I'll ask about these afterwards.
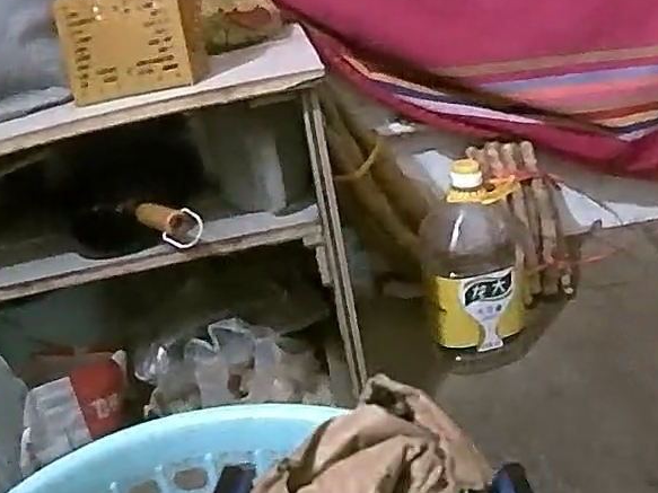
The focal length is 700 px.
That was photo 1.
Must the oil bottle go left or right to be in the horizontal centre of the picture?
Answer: left
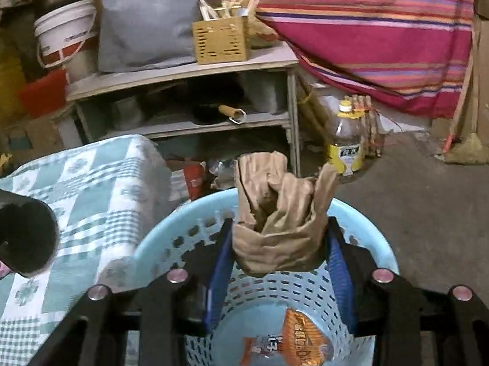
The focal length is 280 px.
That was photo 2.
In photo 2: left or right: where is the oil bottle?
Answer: right
